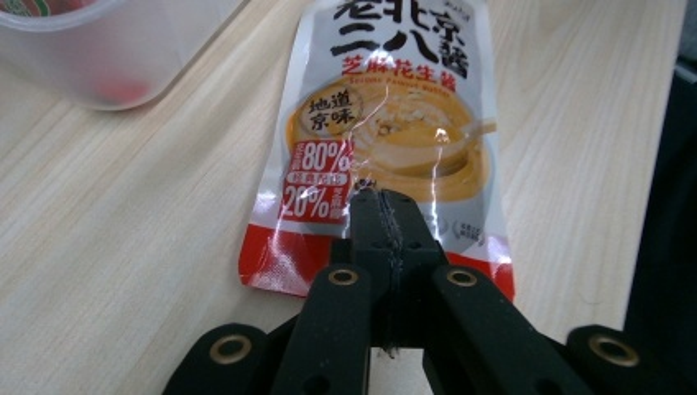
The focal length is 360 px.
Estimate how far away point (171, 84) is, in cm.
14.3
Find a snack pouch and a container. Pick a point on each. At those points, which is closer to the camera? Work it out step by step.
Snack pouch: pixel (385, 125), depth ≈ 12.7 cm
Container: pixel (107, 51), depth ≈ 10.0 cm
Depths: 10.0 < 12.7
Closer to the camera: container
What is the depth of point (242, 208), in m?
0.130
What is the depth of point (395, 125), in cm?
12.7
